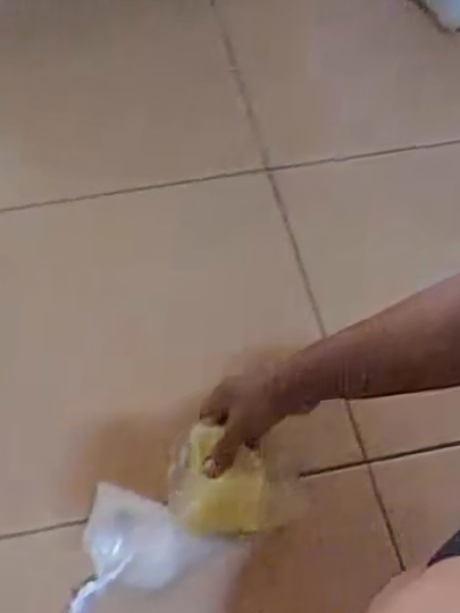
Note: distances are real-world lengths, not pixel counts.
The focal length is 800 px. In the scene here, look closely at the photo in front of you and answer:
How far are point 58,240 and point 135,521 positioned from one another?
424 mm

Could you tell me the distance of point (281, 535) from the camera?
723mm

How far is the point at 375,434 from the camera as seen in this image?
0.803 meters

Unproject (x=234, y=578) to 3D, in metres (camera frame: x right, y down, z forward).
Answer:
(0.004, 0.245, 0.703)

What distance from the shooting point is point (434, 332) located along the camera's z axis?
0.577m

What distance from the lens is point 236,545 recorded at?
2.329ft

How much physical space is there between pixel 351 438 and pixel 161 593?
24.2 centimetres

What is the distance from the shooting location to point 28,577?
2.351ft

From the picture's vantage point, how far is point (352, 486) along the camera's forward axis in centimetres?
76.7

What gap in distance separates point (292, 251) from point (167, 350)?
9.02 inches

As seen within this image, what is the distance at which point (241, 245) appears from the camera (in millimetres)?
1059

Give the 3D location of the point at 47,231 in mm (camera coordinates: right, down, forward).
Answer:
(-221, -88, 982)

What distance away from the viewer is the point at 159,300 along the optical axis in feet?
3.588

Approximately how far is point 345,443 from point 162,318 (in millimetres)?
399

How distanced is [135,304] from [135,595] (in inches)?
18.76

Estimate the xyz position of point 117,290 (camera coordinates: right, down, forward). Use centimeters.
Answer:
(-14.9, -1.9, 107.1)

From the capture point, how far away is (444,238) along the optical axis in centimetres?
113.5
